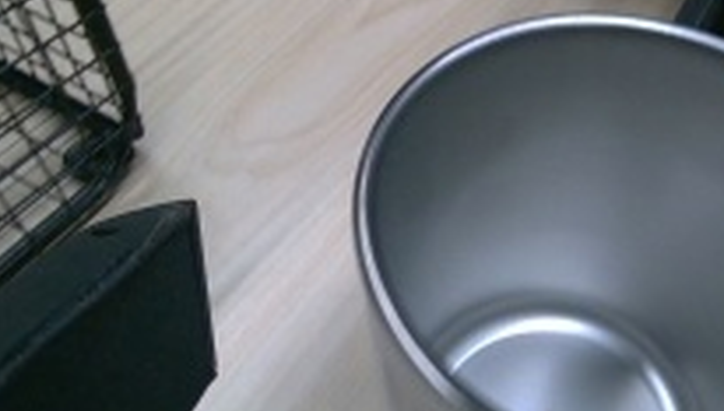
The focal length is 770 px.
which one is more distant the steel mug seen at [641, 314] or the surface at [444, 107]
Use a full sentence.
Out of the steel mug seen at [641, 314] and the surface at [444, 107], the one further from the camera is the steel mug seen at [641, 314].
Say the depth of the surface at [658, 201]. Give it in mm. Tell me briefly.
The surface at [658, 201] is at a depth of 159 millimeters.
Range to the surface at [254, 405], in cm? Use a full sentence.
The range from the camera to the surface at [254, 405] is 20.3 centimeters.
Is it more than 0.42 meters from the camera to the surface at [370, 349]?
no
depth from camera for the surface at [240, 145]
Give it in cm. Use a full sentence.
The estimated depth of the surface at [240, 145] from the camera is 25.8 centimeters.
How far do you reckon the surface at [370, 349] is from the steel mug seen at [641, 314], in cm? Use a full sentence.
In the real scene, the surface at [370, 349] and the steel mug seen at [641, 314] are separated by 7.4 centimeters, point to point.
